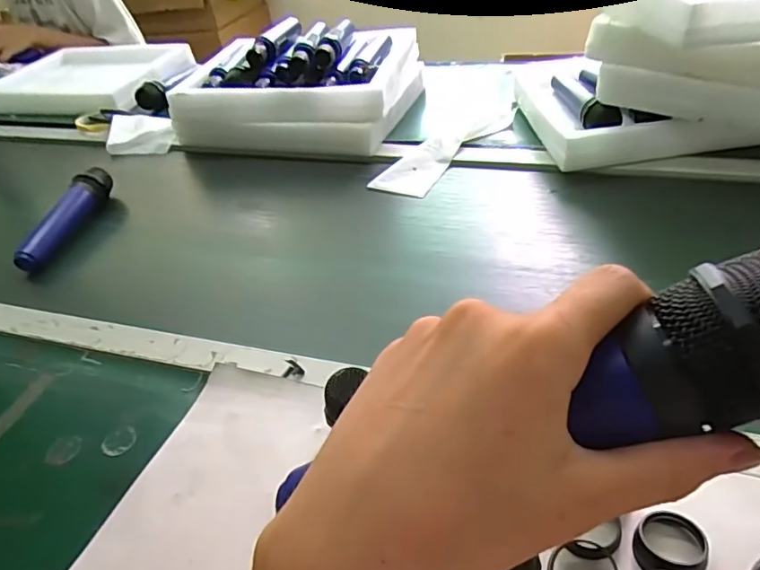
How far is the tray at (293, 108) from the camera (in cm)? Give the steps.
Edges: (167, 105), (423, 89)
True size ~ 44.9 cm
Size in pixels = sqrt((423 - 167)**2 + (105 - 89)**2) = 256 px
Focal length ~ 540 px
Depth = focal length * true size / size in pixels = 540 * 44.9 / 256 = 94.7 cm
